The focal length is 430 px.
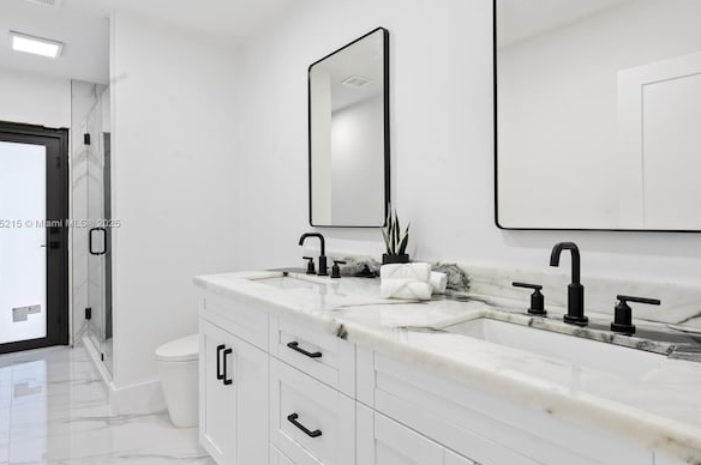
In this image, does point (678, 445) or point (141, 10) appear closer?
point (678, 445)

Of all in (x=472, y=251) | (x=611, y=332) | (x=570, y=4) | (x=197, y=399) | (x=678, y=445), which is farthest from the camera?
(x=197, y=399)

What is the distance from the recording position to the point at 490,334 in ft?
4.15

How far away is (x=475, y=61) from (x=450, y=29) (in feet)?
0.63

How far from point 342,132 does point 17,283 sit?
3270 mm

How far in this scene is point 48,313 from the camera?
379cm

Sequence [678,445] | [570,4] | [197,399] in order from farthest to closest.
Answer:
[197,399] > [570,4] > [678,445]

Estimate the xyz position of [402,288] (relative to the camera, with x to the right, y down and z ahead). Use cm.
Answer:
(17, 18, 141)

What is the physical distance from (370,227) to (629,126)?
3.62ft

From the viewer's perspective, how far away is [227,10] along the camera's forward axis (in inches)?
101

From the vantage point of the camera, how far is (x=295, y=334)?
1.31 meters

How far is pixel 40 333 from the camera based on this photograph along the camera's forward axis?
149 inches

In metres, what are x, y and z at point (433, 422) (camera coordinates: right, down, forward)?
(0.17, 0.38, 0.87)

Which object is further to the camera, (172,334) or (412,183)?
(172,334)

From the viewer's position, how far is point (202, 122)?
2898 millimetres

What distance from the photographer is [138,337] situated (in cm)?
265

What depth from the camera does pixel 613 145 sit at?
1.19m

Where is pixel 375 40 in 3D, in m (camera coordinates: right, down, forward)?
(0.11, -0.87, 1.93)

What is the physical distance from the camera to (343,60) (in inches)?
83.7

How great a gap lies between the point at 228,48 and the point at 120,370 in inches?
87.0

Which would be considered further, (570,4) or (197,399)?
(197,399)

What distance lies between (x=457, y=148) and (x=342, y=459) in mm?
1118

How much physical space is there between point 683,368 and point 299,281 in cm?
153
